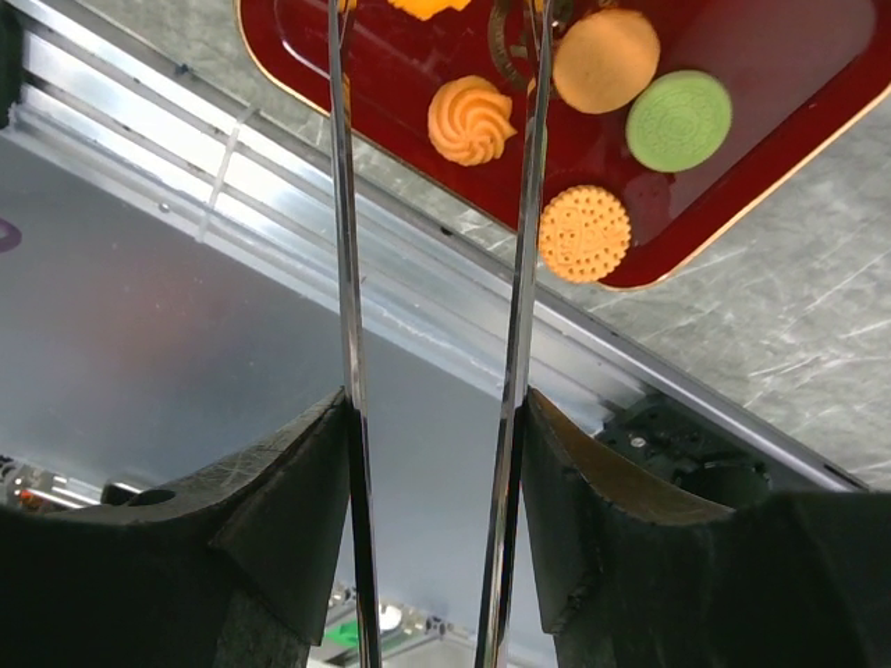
Of the green cookie at 682,117 and the orange swirl cookie at 468,114, the object farther from the gripper's fingertips is the green cookie.
When the dotted orange cookie at 586,226 and the red rectangular tray at 802,66 are compared, the object closer to the robot's fingertips is the dotted orange cookie.
